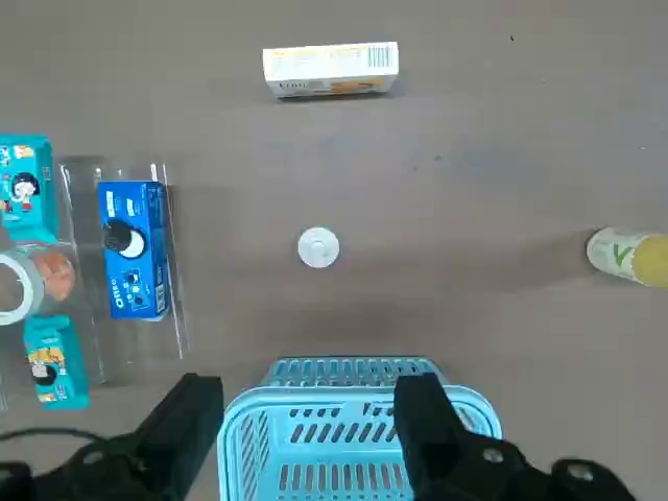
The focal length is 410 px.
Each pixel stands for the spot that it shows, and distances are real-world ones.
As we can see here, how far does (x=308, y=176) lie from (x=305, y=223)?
0.07 meters

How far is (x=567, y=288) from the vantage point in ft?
2.00

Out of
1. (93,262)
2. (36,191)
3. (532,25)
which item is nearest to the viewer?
(36,191)

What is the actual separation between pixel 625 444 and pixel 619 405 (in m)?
0.07

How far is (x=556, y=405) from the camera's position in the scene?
2.104 feet

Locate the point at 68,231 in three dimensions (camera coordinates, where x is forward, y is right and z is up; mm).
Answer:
(567, -381, 34)

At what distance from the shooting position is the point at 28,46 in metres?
0.54

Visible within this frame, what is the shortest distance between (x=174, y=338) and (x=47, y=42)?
446mm

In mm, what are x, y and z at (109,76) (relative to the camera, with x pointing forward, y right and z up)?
(551, -314, 245)

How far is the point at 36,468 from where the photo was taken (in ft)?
2.10

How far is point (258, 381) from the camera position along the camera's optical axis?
625mm

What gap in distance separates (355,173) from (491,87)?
8.82 inches

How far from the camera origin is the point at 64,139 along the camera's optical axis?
56.2 cm

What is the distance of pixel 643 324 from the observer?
2.039 ft

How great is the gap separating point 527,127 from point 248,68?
1.313 feet

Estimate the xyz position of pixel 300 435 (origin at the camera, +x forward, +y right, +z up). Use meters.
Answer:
(0.642, -0.059, -0.289)

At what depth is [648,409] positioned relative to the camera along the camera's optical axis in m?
0.65

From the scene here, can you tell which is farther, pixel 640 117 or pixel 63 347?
pixel 640 117

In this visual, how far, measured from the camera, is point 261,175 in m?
0.58

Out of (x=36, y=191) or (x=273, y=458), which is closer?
(x=36, y=191)

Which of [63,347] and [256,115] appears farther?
[256,115]

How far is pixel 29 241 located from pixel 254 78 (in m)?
0.35

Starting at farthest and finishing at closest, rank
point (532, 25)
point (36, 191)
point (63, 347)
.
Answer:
point (532, 25) → point (63, 347) → point (36, 191)
